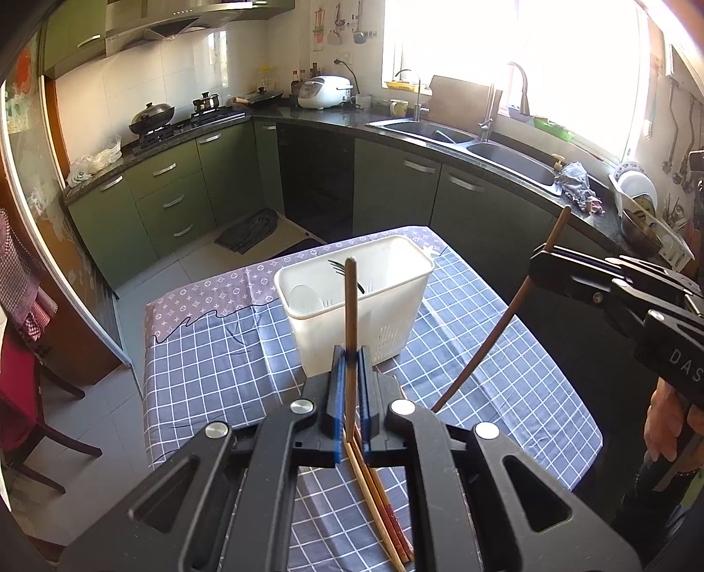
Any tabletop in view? yes
